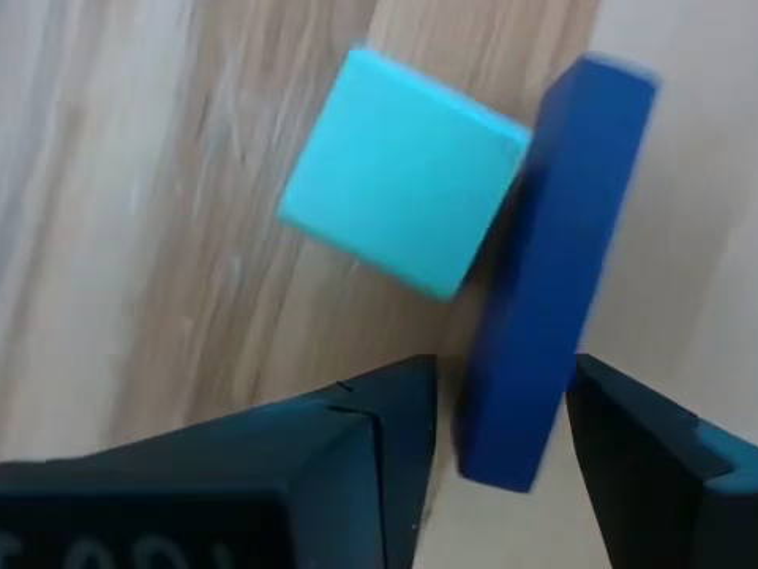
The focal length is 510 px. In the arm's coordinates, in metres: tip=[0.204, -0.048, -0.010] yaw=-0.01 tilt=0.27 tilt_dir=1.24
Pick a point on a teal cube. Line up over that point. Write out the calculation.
Teal cube: at (403, 174)
Where the gripper would land: (502, 379)
Gap right in the picture ≈ -0.020 m
Gap up in the picture ≈ 0.040 m
Picture right, in the arm's axes = (cos(yaw), sin(yaw)) = (cos(-0.01), sin(-0.01)) = (1.000, -0.010)
Picture up, in the arm's axes = (-sin(yaw), cos(yaw)) = (0.010, 1.000)
Move = gap right × picture right + gap up × picture up = -0.020 × (1.000, -0.010) + 0.040 × (0.010, 1.000) = (-0.020, 0.040) m
Goal = tip + move = (0.204, -0.048) + (-0.020, 0.040) = (0.184, -0.008) m
Distance to move = √((-0.020)² + 0.040²) = 0.045 m
Lined up to begin with (within 0.02 m)? 0.045 ≥ 0.02, so no
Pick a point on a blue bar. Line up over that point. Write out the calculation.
Blue bar: at (553, 364)
Where the gripper would land: (502, 379)
Gap right in the picture ≈ 0.004 m
Gap up in the picture ≈ 0.009 m
Picture right, in the arm's axes = (cos(yaw), sin(yaw)) = (cos(-0.01), sin(-0.01)) = (1.000, -0.010)
Picture up, in the arm's axes = (-sin(yaw), cos(yaw)) = (0.010, 1.000)
Move = gap right × picture right + gap up × picture up = 0.004 × (1.000, -0.010) + 0.009 × (0.010, 1.000) = (0.004, 0.009) m
Goal = tip + move = (0.204, -0.048) + (0.004, 0.009) = (0.208, -0.039) m
Distance to move = √(0.004² + 0.009²) = 0.010 m
Lined up to begin with (within 0.02 m)? 0.010 < 0.02, so yes
